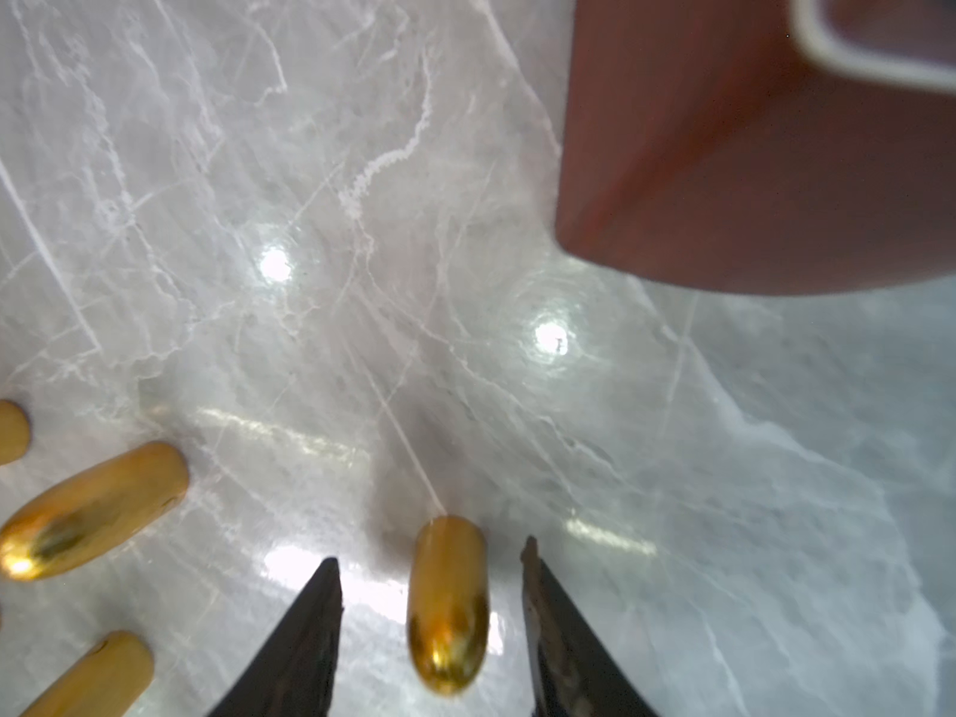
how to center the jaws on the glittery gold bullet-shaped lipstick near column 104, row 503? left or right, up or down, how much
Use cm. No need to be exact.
7 centimeters to the left; 2 centimeters up.
